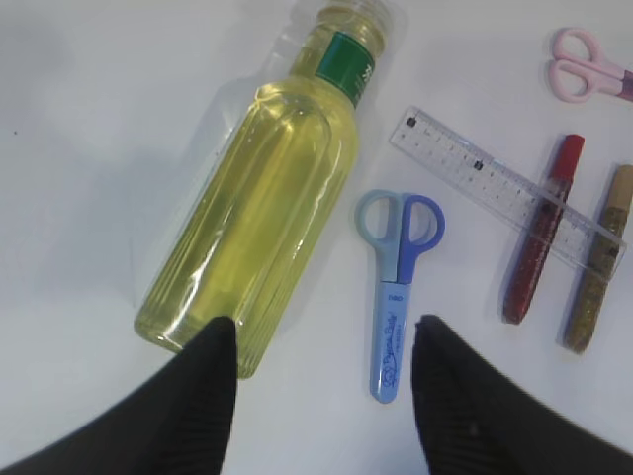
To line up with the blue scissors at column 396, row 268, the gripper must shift right.
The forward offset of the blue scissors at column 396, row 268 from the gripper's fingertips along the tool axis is 15.6 centimetres.
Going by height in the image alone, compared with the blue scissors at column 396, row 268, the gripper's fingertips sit lower.
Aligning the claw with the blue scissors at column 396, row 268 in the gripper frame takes 4.3 centimetres to the right and 5.5 centimetres down.
